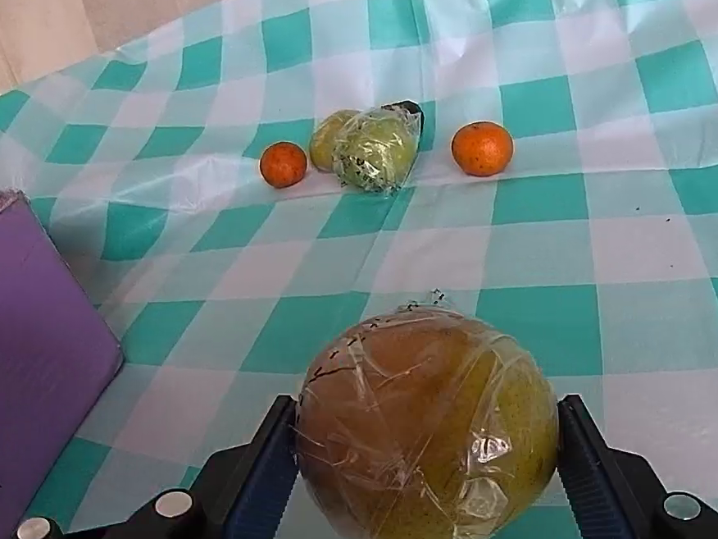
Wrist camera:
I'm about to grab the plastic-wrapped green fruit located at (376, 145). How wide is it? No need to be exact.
About 6 cm.
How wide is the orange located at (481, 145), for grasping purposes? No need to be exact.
Around 4 cm, I'd say.
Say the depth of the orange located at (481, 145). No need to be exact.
Depth: 33 cm.
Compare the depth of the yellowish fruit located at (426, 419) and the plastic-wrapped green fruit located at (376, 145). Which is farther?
The plastic-wrapped green fruit is farther.
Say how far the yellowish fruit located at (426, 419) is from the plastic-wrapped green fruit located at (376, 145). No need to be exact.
Around 27 cm.
